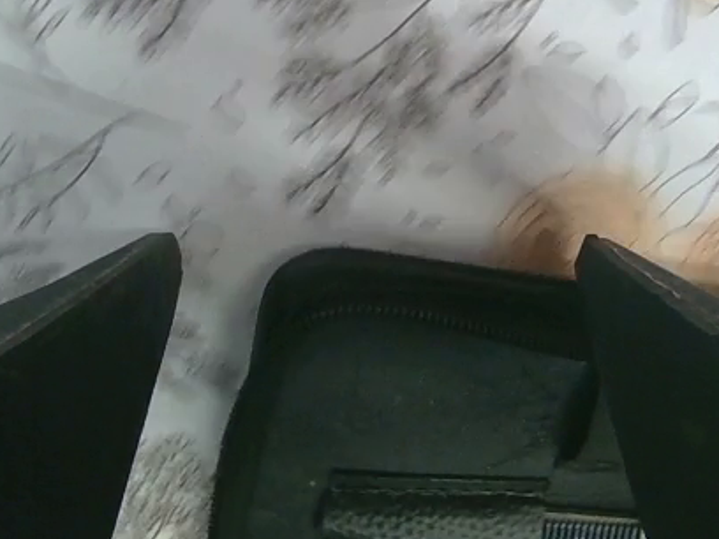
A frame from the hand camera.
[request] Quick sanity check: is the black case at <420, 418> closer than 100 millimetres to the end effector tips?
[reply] yes
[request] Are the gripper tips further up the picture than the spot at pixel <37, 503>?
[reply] yes
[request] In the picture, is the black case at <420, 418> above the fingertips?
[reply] no
